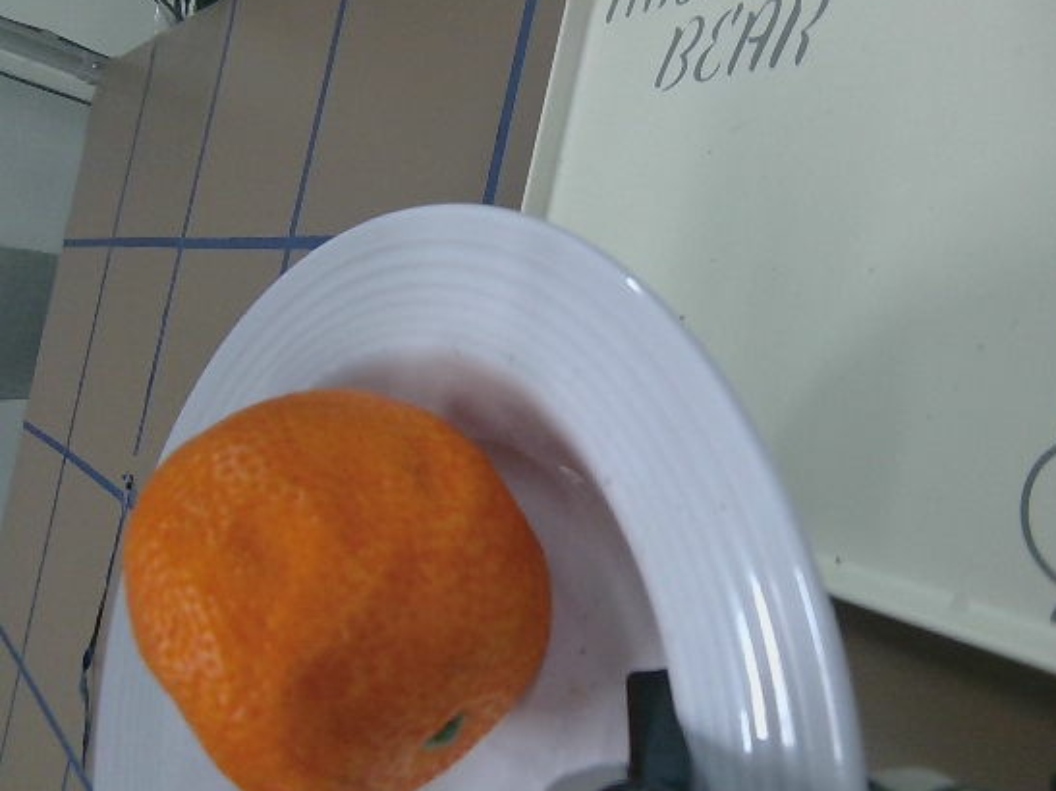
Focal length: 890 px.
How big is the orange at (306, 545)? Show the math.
True size ~ 7.5 cm
Edges: (224, 422), (451, 762)
Apparent size = sqrt((451 - 224)**2 + (762 - 422)**2) = 409 px
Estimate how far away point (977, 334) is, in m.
0.26
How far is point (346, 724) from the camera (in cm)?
14.5
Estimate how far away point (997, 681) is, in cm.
24.8
